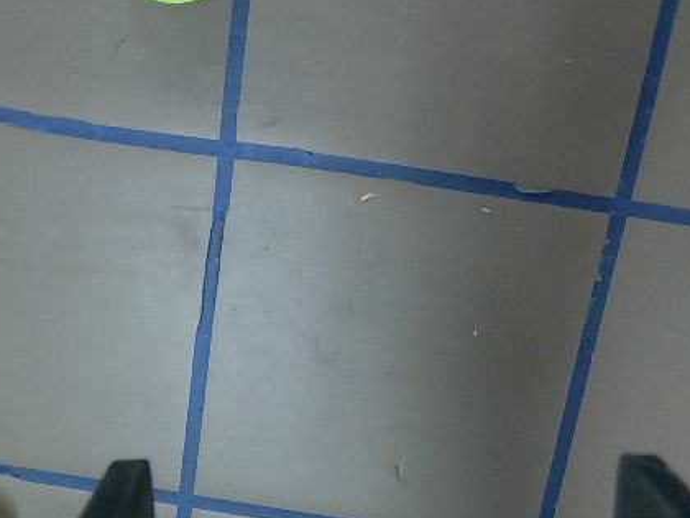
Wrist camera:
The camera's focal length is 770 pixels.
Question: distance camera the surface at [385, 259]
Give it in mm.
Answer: roughly 473mm

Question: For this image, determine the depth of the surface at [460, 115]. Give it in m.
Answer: roughly 0.454m

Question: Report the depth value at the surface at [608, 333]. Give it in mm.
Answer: roughly 479mm

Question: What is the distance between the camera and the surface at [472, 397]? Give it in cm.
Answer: roughly 49.0cm

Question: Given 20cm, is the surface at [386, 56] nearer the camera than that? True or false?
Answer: false

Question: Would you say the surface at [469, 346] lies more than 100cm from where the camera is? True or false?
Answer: false

